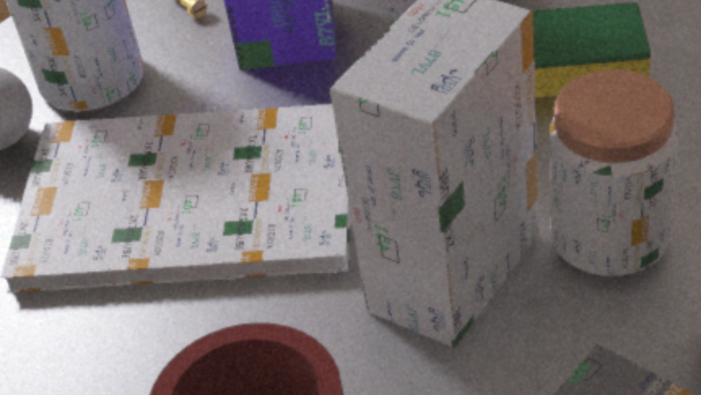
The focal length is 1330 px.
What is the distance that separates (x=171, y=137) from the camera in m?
0.888

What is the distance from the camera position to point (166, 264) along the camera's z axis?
804mm

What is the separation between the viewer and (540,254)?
793mm

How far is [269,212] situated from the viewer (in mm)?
826

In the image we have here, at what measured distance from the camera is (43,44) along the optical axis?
0.897 metres
